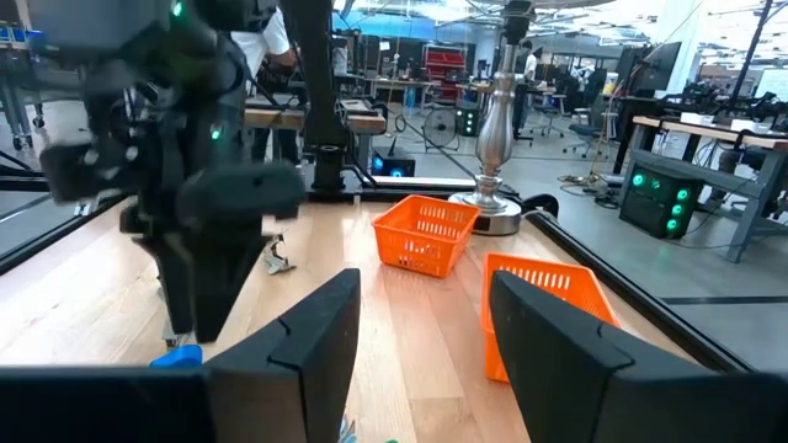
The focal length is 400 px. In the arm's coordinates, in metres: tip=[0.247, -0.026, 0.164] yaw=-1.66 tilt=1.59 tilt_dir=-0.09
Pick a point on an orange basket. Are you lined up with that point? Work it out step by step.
Orange basket: at (409, 247)
Going straight down, the gripper lands: below the picture
Error right in the picture ≈ 0.020 m
Error up in the picture ≈ 0.363 m
Picture right, in the arm's axes = (cos(yaw), sin(yaw)) = (cos(-1.66), sin(-1.66)) = (-0.089, -0.996)
Picture up, in the arm's axes = (-sin(yaw), cos(yaw)) = (0.996, -0.089)
Move = error right * picture right + error up * picture up = 0.020 * (-0.089, -0.996) + 0.363 * (0.996, -0.089) = (0.360, -0.052) m
Target = tip + move = (0.247, -0.026) + (0.360, -0.052) = (0.607, -0.078) m
Distance to move = sqrt(0.360^2 + (-0.052)^2) = 0.364 m
Lined up (within 0.02 m)? 0.364 >= 0.02, so no
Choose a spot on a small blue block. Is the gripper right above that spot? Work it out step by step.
Small blue block: at (185, 357)
Going straight down, the gripper lands: below the picture
Error right in the picture ≈ -0.161 m
Error up in the picture ≈ 0.159 m
Picture right, in the arm's axes = (cos(yaw), sin(yaw)) = (cos(-1.66), sin(-1.66)) = (-0.089, -0.996)
Picture up, in the arm's axes = (-sin(yaw), cos(yaw)) = (0.996, -0.089)
Move = error right * picture right + error up * picture up = -0.161 * (-0.089, -0.996) + 0.159 * (0.996, -0.089) = (0.173, 0.146) m
Target = tip + move = (0.247, -0.026) + (0.173, 0.146) = (0.420, 0.120) m
Distance to move = sqrt(0.173^2 + 0.146^2) = 0.226 m
Lined up (within 0.02 m)? 0.226 >= 0.02, so no
